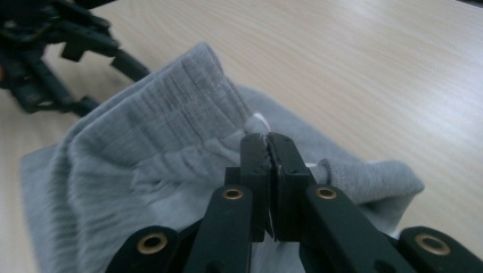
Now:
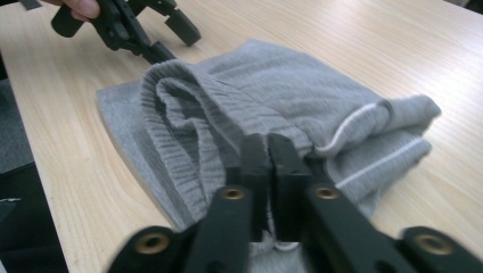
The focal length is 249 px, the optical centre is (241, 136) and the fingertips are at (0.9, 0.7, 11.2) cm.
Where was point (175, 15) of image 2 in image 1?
[119, 56]
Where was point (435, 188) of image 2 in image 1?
out of view
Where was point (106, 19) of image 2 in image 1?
[10, 84]
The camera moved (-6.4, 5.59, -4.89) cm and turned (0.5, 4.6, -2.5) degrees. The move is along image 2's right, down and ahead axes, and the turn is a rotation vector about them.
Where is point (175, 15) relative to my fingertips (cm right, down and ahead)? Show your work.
In image 1: (119, 56)
Lens distortion: small
With the camera's turn undone = (119, 56) rotated by (-0.5, -4.6, 2.5) degrees = (97, 49)
Shift in x = 97 - 175 = -78 px
Pixels from centre = 97 - 241 = -144 px
Depth = (focal length * move right - pixels from centre * move ahead) / shift = (249 * (-6.4) - (-144) * (-4.89)) / (-78) = (-1593.6 - 704.16) / (-78) = -2297.76 / (-78) = 29.5 cm
Right of the camera ~ -7.8 cm
Down from the camera ~ -14.5 cm
From the fingertips = (right, down, depth) - fingertips = (-7.8, -14.5, 29.5) - (0.9, 0.7, 11.2) = (-8.7, -15.2, 18.3) cm
Between the fingers? no
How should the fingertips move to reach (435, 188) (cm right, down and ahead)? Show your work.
In image 1: out of view, so can't triangulate
Depth ~ 19.6 cm
Right of the camera ~ 15.5 cm
Down from the camera ~ 4.2 cm
From the fingertips = (right, down, depth) - fingertips = (15.5, 4.2, 19.6) - (0.9, 0.7, 11.2) = (14.6, 3.5, 8.4) cm
Between the fingers? no
